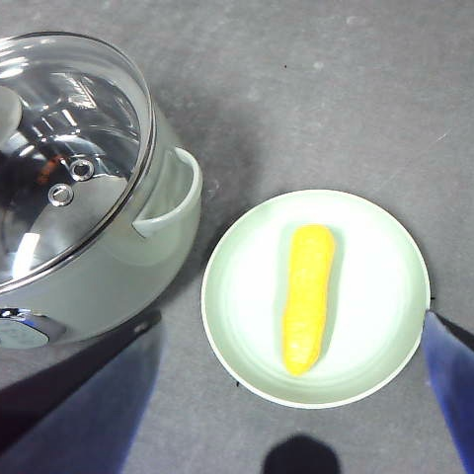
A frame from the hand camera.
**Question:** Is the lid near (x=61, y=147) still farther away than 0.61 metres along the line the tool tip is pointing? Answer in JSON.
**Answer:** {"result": false}

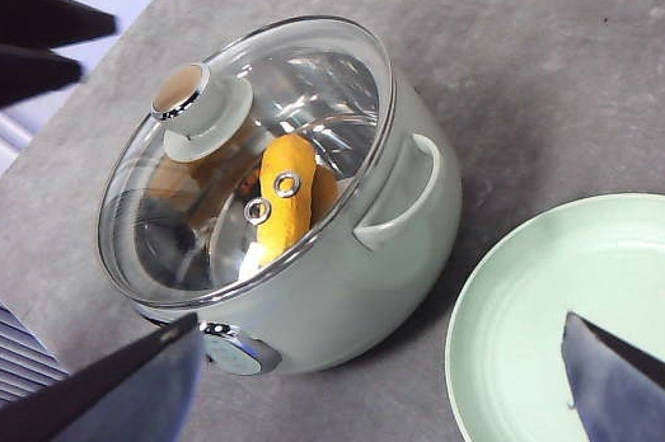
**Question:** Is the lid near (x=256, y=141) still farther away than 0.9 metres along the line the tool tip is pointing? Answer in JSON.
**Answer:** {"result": false}

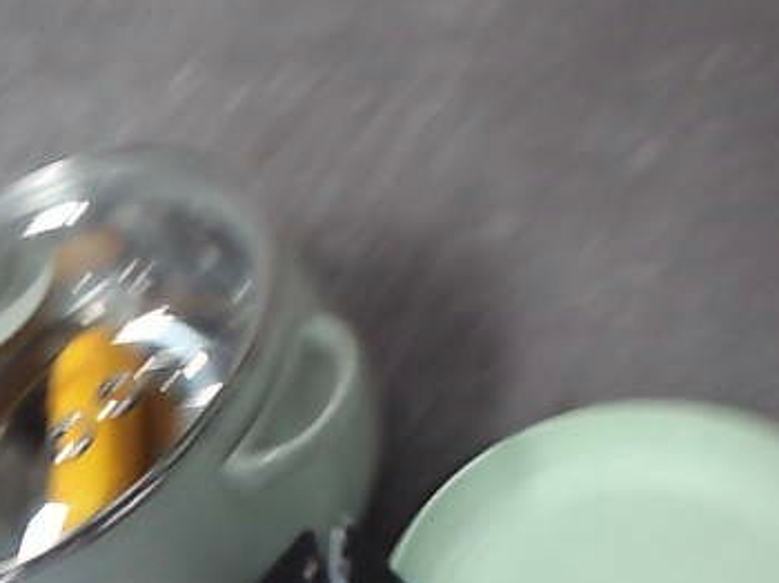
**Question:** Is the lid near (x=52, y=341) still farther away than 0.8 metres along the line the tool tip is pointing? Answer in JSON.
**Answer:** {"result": false}

